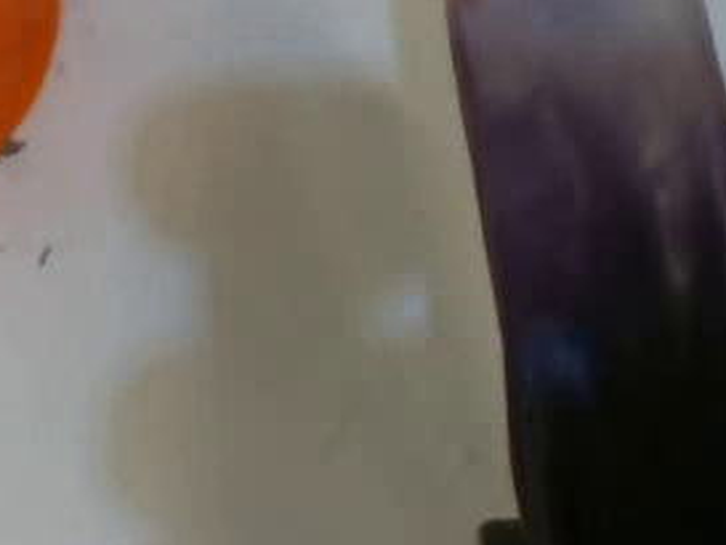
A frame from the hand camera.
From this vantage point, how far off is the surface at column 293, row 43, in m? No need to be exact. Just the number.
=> 0.25
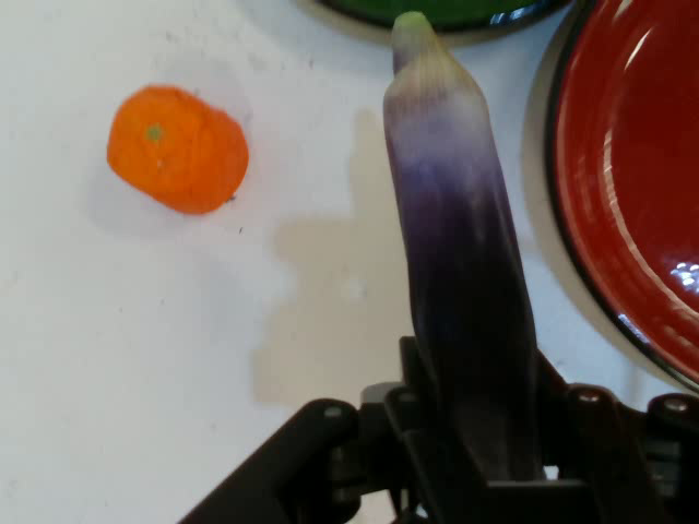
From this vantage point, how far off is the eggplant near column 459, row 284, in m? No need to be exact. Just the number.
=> 0.15
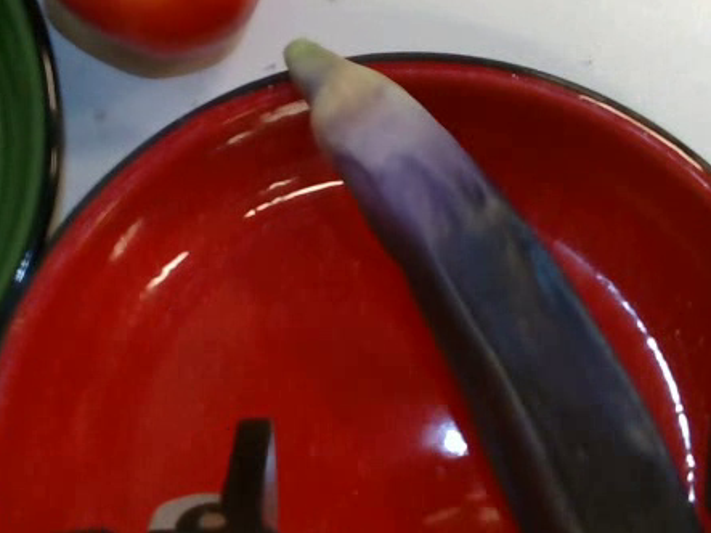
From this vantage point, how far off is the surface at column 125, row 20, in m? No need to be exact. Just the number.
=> 0.24
